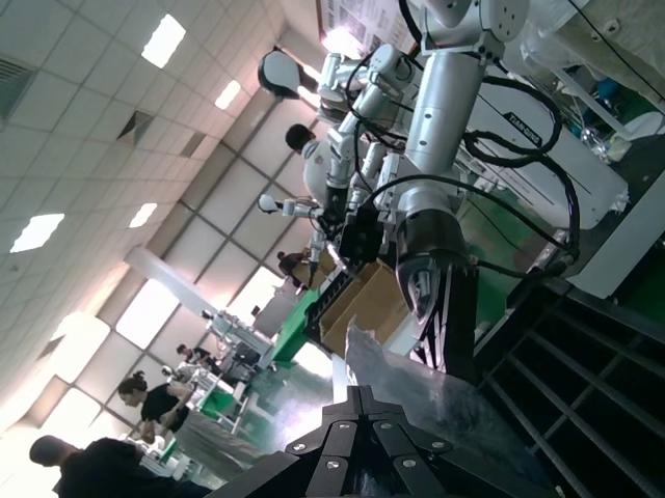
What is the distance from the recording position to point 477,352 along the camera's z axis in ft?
1.74

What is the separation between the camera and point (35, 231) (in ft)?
14.63

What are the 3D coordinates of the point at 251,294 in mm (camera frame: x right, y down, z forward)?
(-1393, 831, 7228)

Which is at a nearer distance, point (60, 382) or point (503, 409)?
point (503, 409)

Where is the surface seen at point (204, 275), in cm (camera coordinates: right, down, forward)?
(-224.9, 50.2, 724.5)

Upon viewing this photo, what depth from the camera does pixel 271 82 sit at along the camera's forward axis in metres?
1.50

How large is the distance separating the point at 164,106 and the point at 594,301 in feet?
18.20

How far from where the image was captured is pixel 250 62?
6.30m

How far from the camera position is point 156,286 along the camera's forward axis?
705.8 centimetres

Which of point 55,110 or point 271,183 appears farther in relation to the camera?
point 271,183

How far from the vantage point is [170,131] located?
5617 mm

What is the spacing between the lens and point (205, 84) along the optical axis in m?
5.59

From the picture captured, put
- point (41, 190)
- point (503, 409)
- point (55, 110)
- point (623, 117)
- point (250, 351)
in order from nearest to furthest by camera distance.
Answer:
point (503, 409)
point (623, 117)
point (55, 110)
point (41, 190)
point (250, 351)

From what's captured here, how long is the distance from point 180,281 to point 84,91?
369.8 cm

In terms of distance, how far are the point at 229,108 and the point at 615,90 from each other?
18.358 ft

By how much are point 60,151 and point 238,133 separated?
3355 millimetres

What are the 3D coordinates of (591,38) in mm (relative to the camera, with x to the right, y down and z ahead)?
(867, -694, 1340)

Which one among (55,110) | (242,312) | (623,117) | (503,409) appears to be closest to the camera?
(503,409)

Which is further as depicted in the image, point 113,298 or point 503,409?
point 113,298

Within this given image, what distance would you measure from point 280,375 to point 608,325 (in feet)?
18.26

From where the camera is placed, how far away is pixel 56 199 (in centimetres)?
443.3

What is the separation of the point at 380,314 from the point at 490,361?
2.345ft

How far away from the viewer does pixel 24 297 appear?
5029 mm
